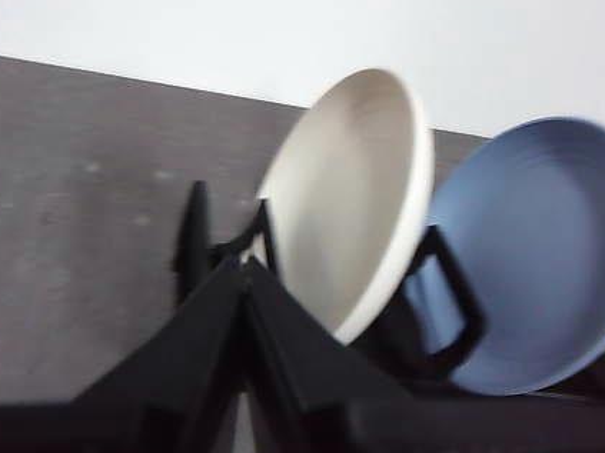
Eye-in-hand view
Q1. Should the hand be moved left or right to match up with the blue plate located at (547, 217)? Reply in plain English.
A1. Right!

Q2. What's the remaining forward stroke to the blue plate? Reply in plain English.
A2. Close to 31.7cm.

